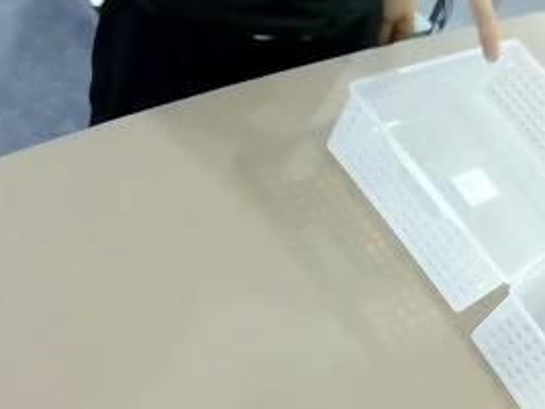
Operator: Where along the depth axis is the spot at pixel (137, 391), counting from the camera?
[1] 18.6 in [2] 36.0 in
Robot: 1
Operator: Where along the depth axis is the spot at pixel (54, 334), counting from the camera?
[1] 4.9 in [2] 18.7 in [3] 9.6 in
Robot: 2
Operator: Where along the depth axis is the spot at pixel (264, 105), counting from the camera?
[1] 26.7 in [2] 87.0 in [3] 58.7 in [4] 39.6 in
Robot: 1
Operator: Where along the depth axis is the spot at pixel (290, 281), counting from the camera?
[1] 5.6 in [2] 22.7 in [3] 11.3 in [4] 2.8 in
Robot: 2
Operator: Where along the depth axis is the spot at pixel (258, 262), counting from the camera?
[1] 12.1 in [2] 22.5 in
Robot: 2
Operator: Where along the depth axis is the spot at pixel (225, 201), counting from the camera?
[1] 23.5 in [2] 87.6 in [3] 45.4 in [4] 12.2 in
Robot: 1
